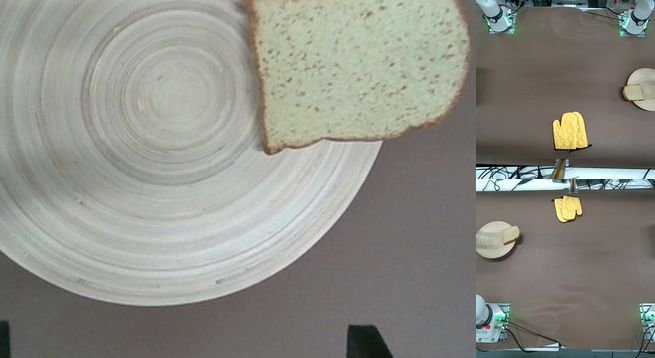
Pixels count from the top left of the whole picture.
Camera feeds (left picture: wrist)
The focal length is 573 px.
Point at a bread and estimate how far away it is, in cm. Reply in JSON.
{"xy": [360, 59], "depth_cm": 37.8}
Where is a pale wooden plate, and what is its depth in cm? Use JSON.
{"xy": [111, 98], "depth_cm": 38.5}
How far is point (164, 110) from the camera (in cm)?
39.9
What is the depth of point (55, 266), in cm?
38.8
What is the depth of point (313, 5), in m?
0.364
